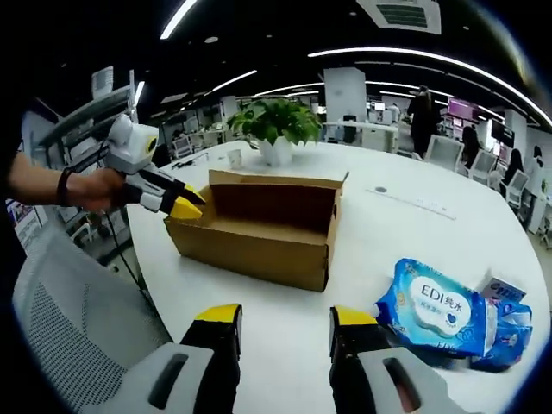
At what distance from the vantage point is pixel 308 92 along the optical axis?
488.0 cm

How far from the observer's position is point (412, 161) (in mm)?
763

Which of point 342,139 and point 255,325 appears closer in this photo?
point 255,325

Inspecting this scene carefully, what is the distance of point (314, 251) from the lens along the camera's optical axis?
200 mm

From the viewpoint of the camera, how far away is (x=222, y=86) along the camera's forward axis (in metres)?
4.627

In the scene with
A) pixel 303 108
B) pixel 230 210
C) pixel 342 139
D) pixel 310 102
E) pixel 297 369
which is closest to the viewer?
pixel 297 369

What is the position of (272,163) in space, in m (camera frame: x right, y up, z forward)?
(-0.053, 0.251, 0.754)

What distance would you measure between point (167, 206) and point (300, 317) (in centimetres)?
23.3

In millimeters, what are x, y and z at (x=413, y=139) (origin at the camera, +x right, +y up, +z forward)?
(1893, 1216, 1989)

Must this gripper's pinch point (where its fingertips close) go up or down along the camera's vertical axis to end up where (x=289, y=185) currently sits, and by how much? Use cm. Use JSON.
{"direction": "up", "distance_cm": 12.3}

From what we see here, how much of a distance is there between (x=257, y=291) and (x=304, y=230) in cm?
15.6

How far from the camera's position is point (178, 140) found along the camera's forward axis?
3.859 metres

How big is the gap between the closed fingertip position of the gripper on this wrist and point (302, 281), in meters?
0.114

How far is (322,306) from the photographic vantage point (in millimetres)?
220

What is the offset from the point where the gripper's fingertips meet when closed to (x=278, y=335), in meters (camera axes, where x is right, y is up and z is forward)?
(-0.019, -0.083, 0.063)

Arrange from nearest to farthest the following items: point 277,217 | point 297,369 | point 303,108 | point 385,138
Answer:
point 297,369 → point 277,217 → point 303,108 → point 385,138

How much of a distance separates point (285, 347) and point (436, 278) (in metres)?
0.220

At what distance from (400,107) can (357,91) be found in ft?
5.799

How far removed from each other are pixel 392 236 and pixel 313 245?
0.219 m

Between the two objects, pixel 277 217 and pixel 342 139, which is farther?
pixel 342 139

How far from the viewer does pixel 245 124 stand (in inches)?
24.99

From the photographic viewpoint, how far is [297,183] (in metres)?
0.488

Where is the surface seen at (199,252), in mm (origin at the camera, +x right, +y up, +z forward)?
(-146, -52, 288)

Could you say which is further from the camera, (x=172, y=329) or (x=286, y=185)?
(x=286, y=185)

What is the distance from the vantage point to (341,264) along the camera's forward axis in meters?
0.279

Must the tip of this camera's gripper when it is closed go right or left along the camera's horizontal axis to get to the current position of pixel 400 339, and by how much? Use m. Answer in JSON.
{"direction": "right", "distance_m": 0.116}

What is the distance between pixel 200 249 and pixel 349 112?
5832 millimetres
